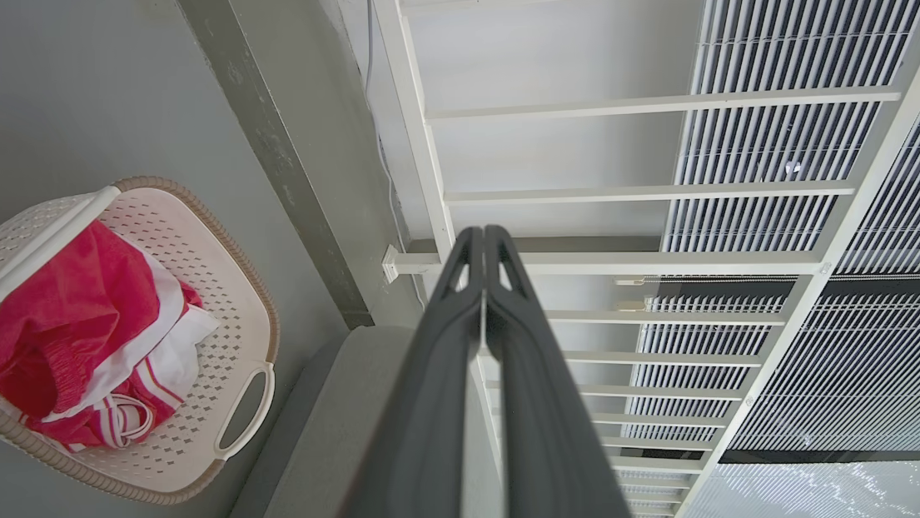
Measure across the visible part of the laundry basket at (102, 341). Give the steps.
Actual size ≈ 23.3 cm
Opposite edges: (39, 459), (185, 189)
Size in the image = √((185 - 39)² + (459 - 189)²) = 307 px
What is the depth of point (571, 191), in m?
0.85
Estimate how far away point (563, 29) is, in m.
0.87
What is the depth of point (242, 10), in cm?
55.9
